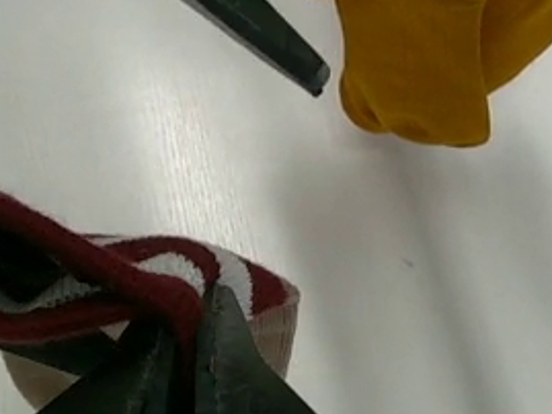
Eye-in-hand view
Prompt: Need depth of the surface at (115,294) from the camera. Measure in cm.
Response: Close to 13.0 cm.

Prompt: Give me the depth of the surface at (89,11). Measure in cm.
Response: The camera is 52.7 cm from the surface at (89,11).

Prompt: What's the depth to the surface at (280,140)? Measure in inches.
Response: 20.2 in, roughly.

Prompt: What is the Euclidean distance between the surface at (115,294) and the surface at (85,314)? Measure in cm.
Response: I get 0.7 cm.

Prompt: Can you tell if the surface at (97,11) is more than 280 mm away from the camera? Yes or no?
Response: Yes

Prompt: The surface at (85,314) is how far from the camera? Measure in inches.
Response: 5.2 in or so.

